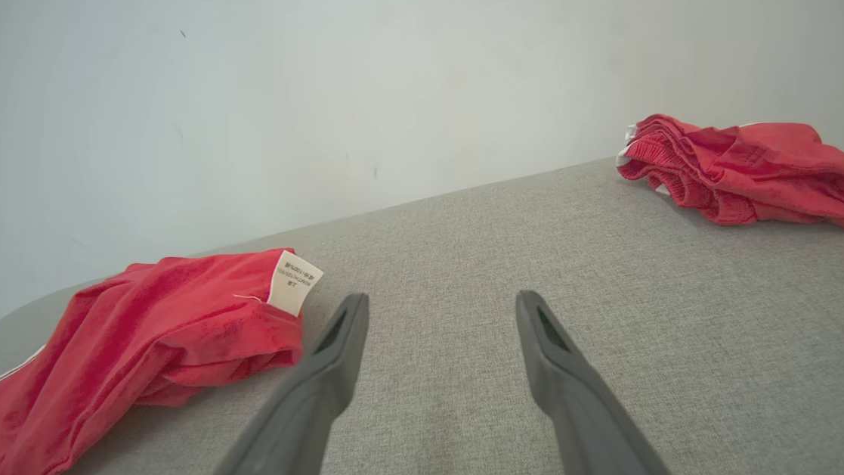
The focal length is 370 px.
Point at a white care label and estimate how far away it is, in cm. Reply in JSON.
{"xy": [295, 278], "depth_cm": 21.1}
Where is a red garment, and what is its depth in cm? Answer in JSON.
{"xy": [748, 172], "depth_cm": 22.9}
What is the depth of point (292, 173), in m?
0.582
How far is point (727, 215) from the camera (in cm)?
24.0
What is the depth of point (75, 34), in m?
0.468
